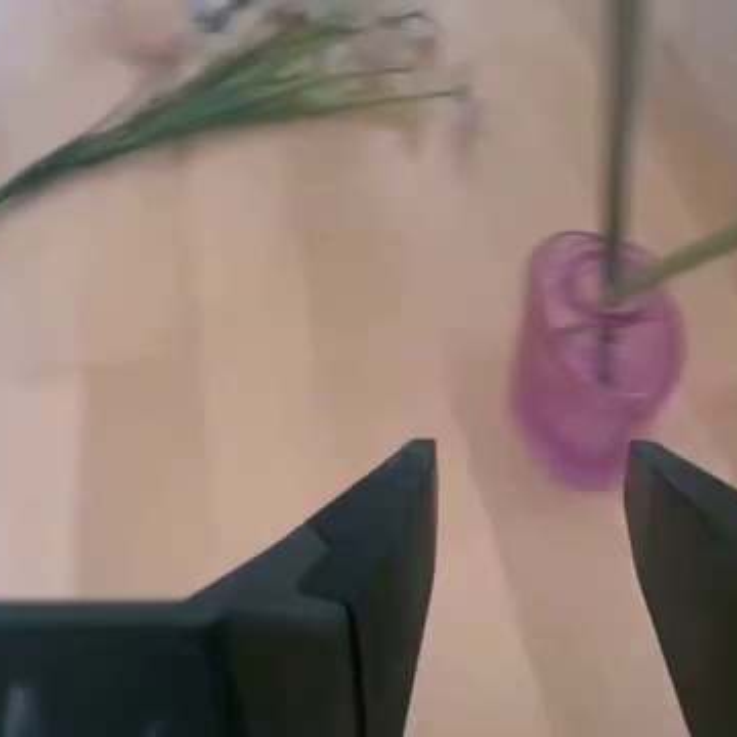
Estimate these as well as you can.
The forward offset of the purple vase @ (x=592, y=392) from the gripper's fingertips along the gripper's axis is 8.9cm.
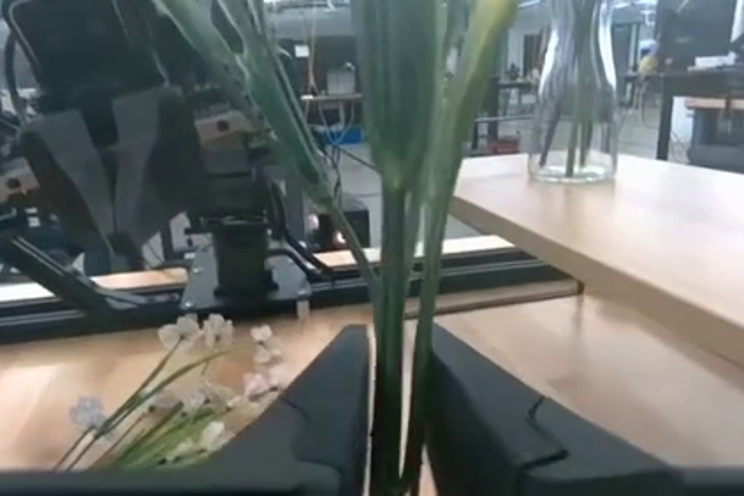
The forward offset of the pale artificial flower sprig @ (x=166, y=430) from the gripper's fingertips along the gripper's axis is 22.0cm.
